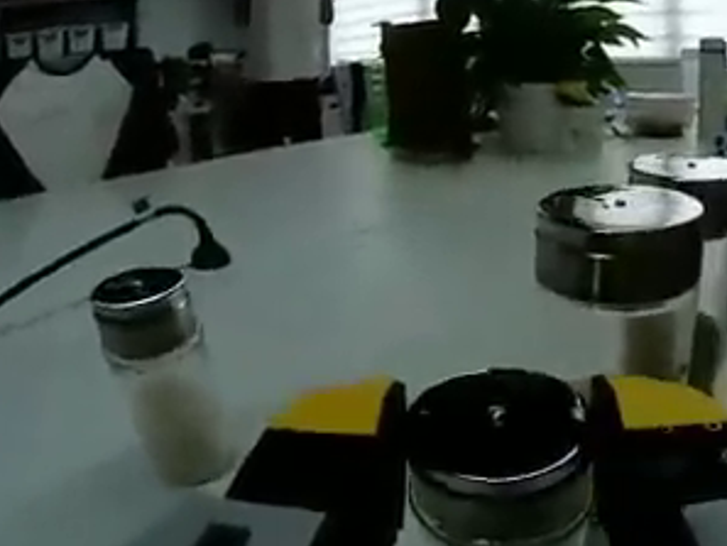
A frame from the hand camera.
(1) Guess how far the spot at (329, 3) is from the lens.
Solution: 99 inches
(2) Estimate the distance from the camera to the white table at (365, 270).
Solution: 18 inches
(3) How much farther off is the spot at (106, 20) than the seasoning bottle at (500, 515)?
Solution: 155 inches
(4) Which lies at a shorter distance from the camera: the spot at (529, 143) or the spot at (312, 204)?
Solution: The spot at (312, 204)
(5) Range to the spot at (493, 204)?
Solution: 23 inches
(6) what is distance of the spot at (640, 258) to the camera
Solution: 5 inches
(7) If I'm looking through this camera, how far away is the spot at (495, 478)?
Solution: 4 inches
(8) The white table at (365, 270) to the seasoning bottle at (500, 515), how far?
Solution: 14 inches
